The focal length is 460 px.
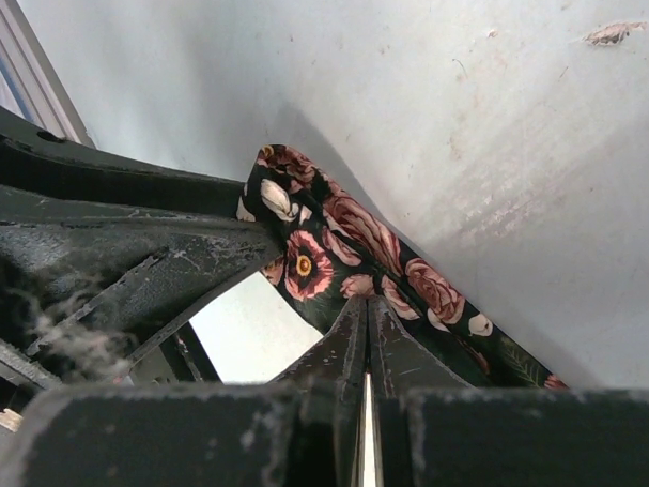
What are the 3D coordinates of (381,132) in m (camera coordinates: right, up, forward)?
(0.017, 0.034, 0.139)

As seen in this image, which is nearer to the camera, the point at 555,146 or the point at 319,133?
the point at 555,146

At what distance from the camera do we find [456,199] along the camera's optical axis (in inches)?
4.95

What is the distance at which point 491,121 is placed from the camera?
0.369ft

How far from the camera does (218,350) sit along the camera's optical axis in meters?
0.261

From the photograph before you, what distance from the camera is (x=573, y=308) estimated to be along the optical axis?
109mm

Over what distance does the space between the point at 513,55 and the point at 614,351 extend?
75 millimetres

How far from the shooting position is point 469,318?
0.418ft

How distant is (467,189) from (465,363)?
49 millimetres

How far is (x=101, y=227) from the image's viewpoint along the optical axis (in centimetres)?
13.9

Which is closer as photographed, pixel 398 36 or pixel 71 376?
pixel 398 36

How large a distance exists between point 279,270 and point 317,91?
0.206 feet

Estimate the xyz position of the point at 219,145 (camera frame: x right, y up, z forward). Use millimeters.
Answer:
(-45, 43, 205)

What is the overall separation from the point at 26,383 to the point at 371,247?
0.373ft

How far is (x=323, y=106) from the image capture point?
15.4 centimetres

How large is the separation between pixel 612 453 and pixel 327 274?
0.123 meters

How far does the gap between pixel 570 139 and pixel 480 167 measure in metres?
0.024

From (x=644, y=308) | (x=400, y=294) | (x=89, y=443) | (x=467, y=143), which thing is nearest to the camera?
(x=89, y=443)

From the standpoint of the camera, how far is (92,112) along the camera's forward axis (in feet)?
0.978

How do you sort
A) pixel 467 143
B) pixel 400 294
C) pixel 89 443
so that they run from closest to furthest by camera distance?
pixel 89 443 → pixel 467 143 → pixel 400 294

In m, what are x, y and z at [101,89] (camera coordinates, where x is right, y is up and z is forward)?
(-0.128, 0.089, 0.279)

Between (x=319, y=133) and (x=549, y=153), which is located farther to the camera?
(x=319, y=133)

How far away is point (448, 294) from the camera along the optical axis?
0.131 meters
